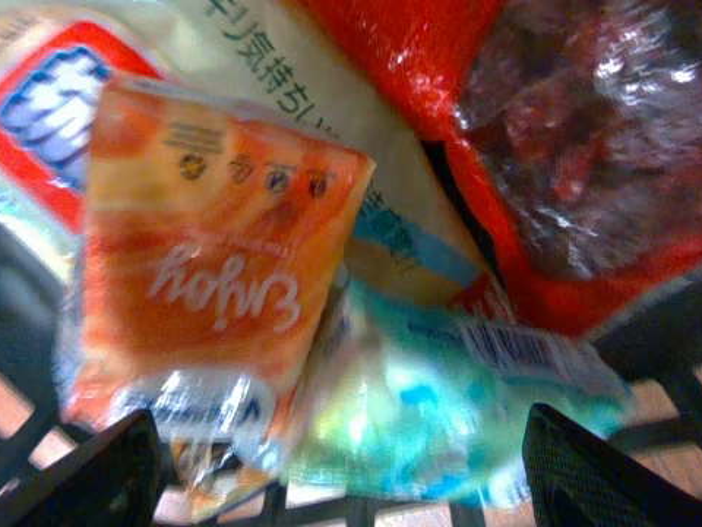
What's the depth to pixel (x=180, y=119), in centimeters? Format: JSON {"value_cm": 8.0}
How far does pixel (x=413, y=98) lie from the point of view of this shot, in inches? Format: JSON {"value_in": 4.2}
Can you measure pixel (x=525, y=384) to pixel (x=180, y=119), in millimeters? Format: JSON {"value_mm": 89}
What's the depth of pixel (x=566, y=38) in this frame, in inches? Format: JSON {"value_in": 3.8}
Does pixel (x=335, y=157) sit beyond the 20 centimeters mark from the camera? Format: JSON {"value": false}
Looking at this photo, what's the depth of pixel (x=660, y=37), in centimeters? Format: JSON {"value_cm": 9.2}
